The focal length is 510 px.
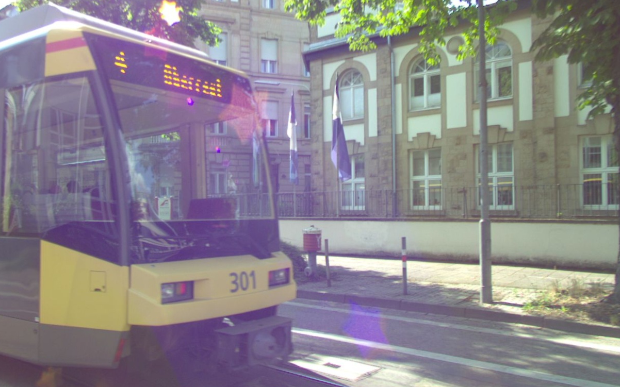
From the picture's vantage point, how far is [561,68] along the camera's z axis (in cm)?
1739

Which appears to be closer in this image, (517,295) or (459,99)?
(517,295)

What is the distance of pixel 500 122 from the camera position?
18415 millimetres

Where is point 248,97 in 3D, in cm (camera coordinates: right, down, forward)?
(-55, -84, 460)

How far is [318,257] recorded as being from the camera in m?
4.65

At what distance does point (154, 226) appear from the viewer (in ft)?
11.0

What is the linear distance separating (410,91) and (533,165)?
17.2 ft

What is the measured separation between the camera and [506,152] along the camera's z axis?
1899cm

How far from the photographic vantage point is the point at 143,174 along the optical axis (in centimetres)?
341

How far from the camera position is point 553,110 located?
1740cm

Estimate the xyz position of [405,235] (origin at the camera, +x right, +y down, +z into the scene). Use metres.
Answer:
(2.40, 1.06, 13.68)

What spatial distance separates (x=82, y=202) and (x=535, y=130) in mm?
16614

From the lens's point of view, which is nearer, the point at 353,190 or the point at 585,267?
the point at 585,267

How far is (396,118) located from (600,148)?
6.75 m

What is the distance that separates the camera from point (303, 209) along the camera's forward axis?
4816mm

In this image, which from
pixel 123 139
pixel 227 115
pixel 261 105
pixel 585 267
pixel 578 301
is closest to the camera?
pixel 261 105

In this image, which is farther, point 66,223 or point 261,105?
point 261,105

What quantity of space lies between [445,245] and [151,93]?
29.9 feet

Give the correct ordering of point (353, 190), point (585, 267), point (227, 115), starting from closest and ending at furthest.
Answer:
point (227, 115) < point (585, 267) < point (353, 190)

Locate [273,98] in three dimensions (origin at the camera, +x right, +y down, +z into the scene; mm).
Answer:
(-354, -876, 4882)

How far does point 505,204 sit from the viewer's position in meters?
18.6

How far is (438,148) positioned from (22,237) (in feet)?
57.4

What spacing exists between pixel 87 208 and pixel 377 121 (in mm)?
17812
